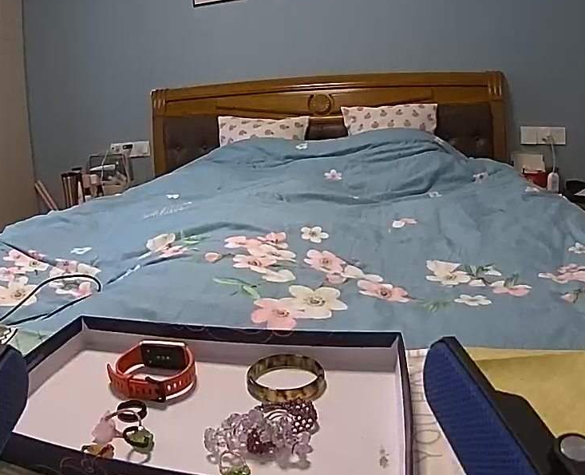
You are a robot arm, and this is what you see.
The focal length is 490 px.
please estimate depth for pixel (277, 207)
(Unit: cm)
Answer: 125.4 cm
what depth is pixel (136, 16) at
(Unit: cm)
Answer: 246.7 cm
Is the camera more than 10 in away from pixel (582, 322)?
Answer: yes
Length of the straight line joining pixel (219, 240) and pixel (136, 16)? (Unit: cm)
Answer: 210.2 cm
